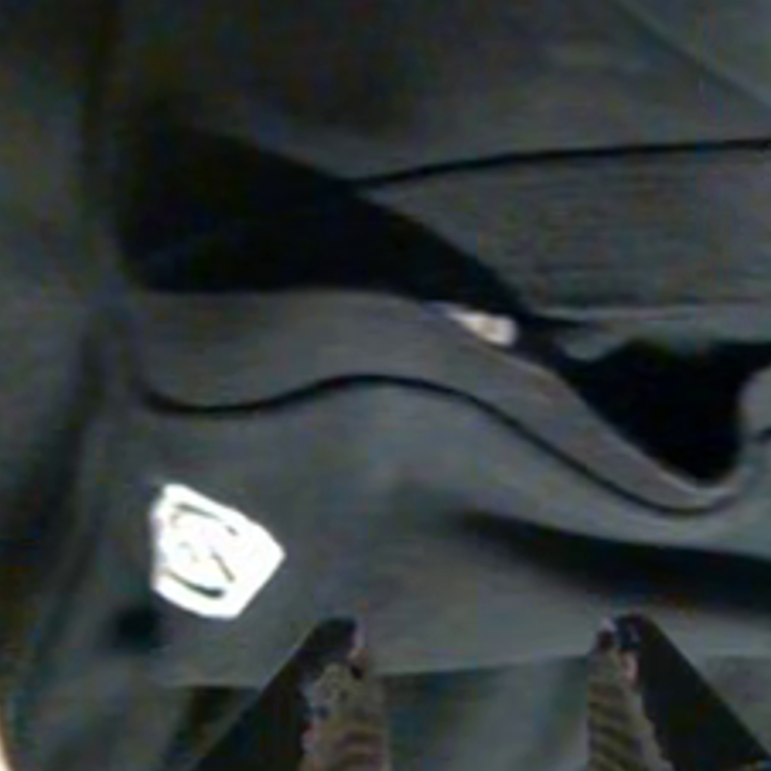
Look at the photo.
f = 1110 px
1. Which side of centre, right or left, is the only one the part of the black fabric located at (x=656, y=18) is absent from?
left
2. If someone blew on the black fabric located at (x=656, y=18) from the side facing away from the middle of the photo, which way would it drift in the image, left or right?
left
